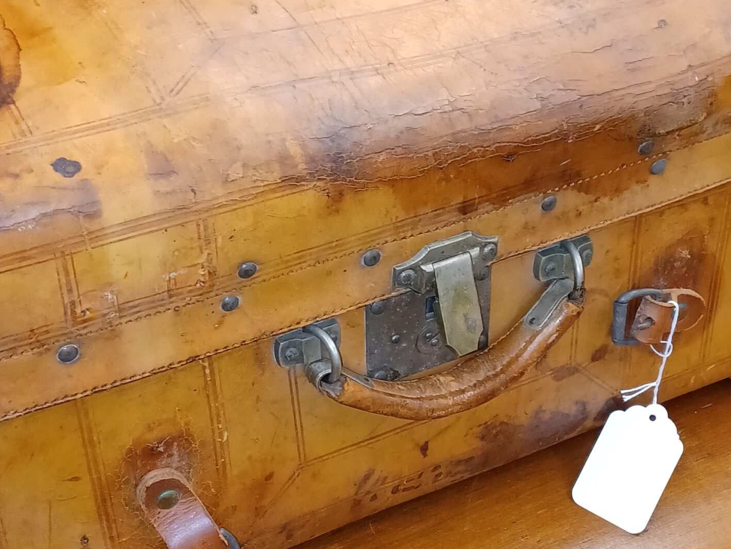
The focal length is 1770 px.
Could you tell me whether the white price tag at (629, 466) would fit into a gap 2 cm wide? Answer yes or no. no
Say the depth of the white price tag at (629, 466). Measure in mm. approximately 886 mm
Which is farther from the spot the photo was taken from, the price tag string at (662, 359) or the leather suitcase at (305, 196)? the price tag string
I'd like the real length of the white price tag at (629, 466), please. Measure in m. approximately 0.063 m
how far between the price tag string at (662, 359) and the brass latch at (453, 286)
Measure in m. approximately 0.154 m
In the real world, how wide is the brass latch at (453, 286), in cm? approximately 5.3 cm
